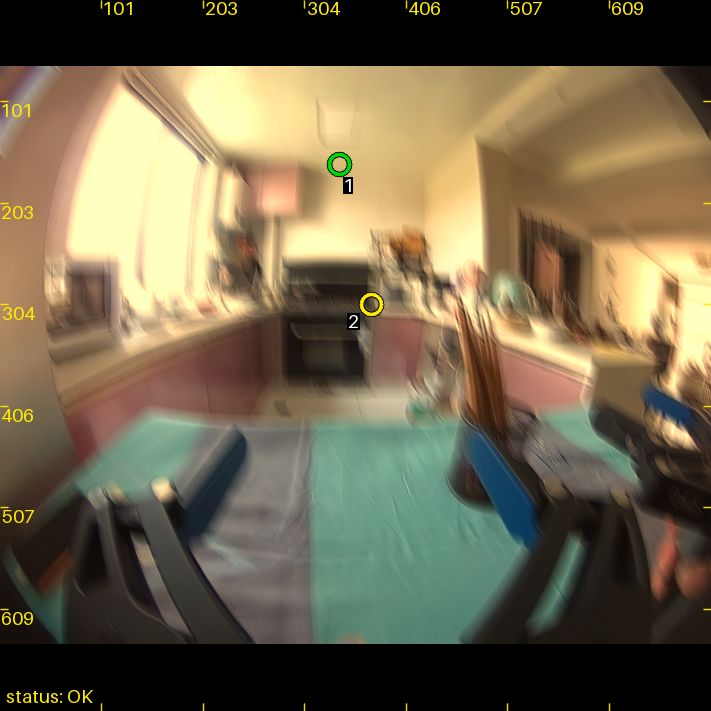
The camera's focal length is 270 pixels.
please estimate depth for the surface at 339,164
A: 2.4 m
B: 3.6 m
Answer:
A
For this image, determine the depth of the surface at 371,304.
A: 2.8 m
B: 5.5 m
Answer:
A
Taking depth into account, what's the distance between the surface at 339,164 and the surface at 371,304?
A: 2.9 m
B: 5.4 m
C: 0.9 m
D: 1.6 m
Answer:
D
